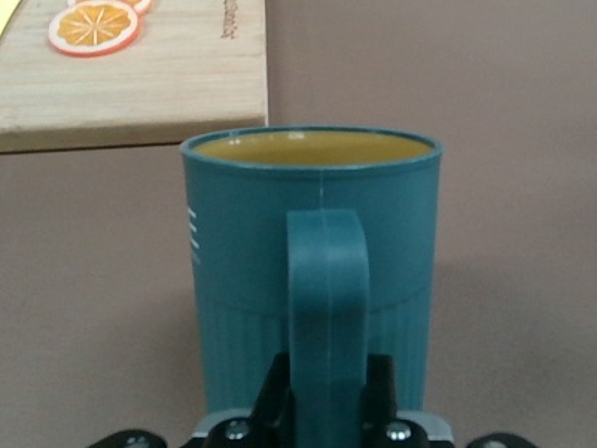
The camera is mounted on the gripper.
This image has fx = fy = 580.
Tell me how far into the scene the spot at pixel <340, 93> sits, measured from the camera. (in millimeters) 366
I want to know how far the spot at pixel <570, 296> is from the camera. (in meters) 0.253
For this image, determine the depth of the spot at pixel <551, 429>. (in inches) 8.4
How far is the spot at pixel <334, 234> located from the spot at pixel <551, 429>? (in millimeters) 142
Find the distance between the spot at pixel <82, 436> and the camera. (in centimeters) 22.5
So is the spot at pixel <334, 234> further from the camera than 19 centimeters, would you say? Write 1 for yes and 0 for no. 0
